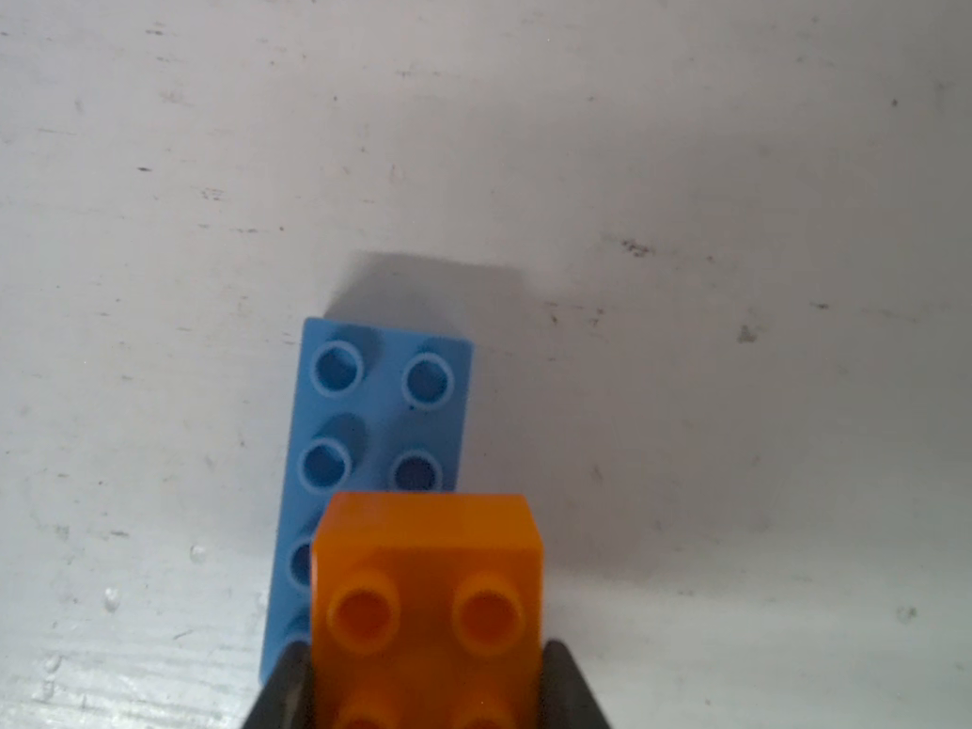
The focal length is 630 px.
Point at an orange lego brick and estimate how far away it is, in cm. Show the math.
Position in the image: (427, 565)
Opposite edges: (314, 689), (537, 689)
Size in the image = 537 − 314 = 223 px
Physical size ≈ 3.0 cm
Depth = focal length × physical size ÷ size in the image = 630 × 3.0 ÷ 223 = 8.5 cm
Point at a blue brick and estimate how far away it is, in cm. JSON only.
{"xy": [384, 381], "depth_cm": 11.5}
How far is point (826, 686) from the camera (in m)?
0.134
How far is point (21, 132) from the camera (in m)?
0.133
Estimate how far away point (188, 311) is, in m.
0.133
